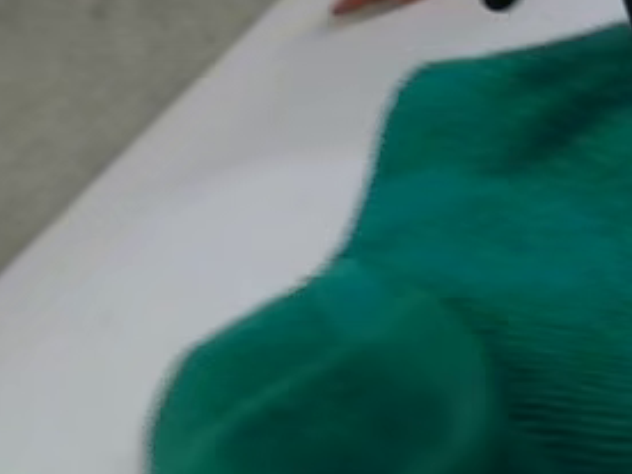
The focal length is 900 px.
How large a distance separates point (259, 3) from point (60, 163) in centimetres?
28.4

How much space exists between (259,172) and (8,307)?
216 mm

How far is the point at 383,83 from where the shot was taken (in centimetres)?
49.2

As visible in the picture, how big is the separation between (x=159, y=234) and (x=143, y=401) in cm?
17.3

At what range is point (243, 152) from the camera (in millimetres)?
546

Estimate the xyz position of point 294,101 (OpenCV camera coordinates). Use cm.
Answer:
(-1.5, -8.6, 56.8)

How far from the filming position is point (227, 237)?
0.447 meters

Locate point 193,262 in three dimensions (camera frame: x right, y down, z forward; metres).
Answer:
(-0.062, 0.012, 0.445)

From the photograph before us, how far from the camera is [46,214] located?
0.716 metres

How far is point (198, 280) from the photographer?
422mm

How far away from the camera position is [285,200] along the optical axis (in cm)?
44.1

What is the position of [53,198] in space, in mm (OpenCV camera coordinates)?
(-216, -32, 723)

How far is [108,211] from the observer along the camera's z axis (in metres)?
0.625

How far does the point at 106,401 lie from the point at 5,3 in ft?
1.491

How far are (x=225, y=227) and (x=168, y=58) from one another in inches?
15.76

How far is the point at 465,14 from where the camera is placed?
502mm

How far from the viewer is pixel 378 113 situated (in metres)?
0.461

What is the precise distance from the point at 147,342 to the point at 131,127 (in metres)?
0.415
